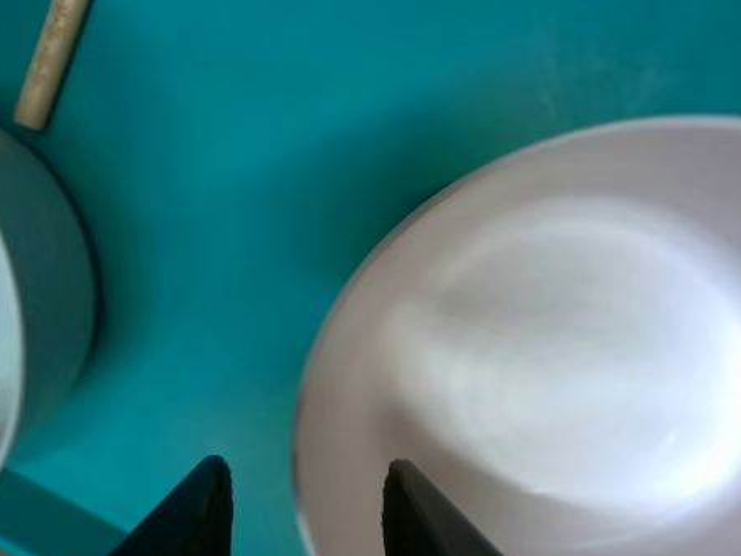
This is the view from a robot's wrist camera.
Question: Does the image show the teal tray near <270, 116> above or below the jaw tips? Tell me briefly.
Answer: In the image, the teal tray near <270, 116> is above the jaw tips.

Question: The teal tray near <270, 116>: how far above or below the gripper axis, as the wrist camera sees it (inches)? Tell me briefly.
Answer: 2.1 in up.

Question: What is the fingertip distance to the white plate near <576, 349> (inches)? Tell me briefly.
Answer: It measures 3.0 in.

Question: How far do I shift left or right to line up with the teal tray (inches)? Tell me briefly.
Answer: Probably 0.4 in left.

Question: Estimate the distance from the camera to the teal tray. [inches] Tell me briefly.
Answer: Depth: 5.4 in.

